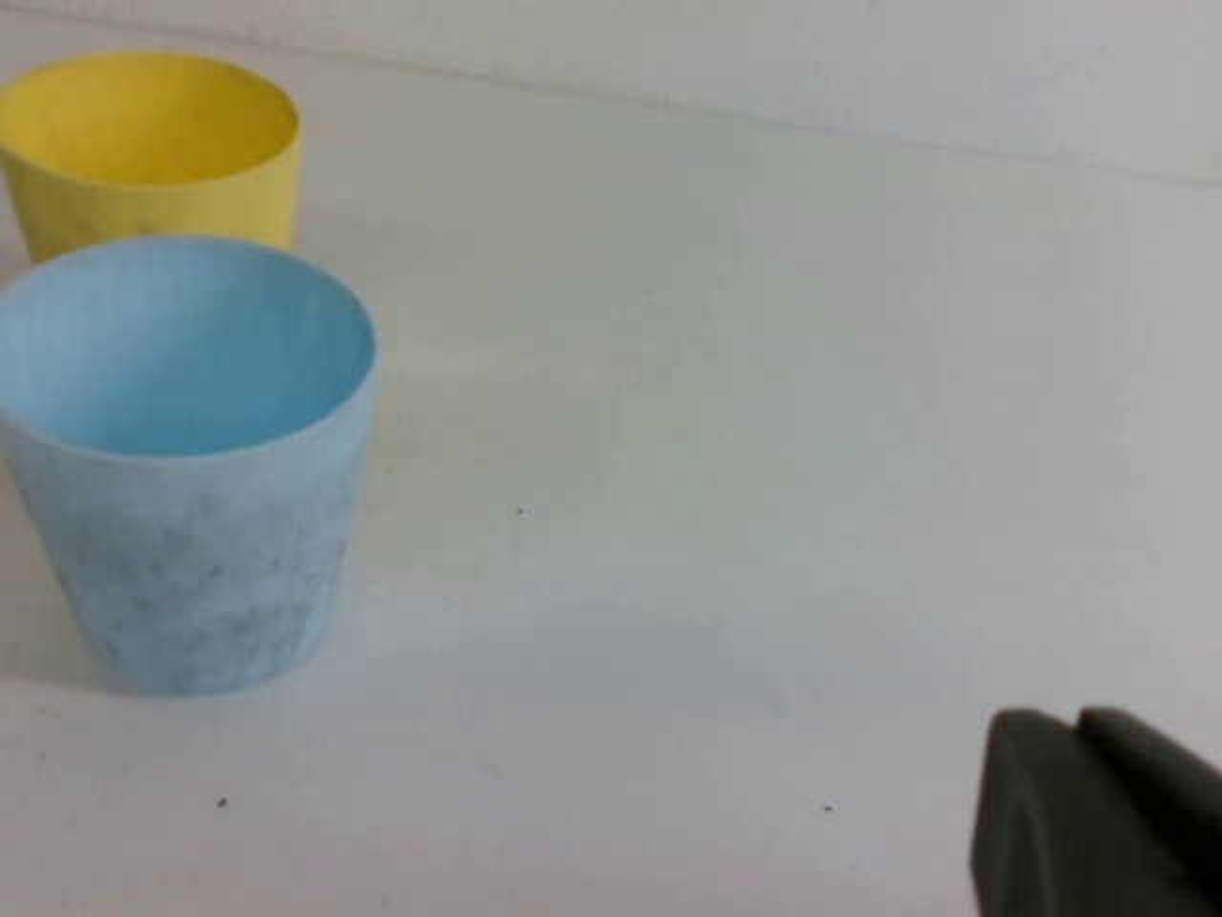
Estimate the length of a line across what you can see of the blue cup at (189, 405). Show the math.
Actual span ≈ 10.2 cm
Edges: (189, 239), (189, 692)
Apparent span = 692 - 239 = 453 px
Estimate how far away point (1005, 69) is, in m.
0.530
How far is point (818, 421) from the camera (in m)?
0.383
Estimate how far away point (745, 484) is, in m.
0.355
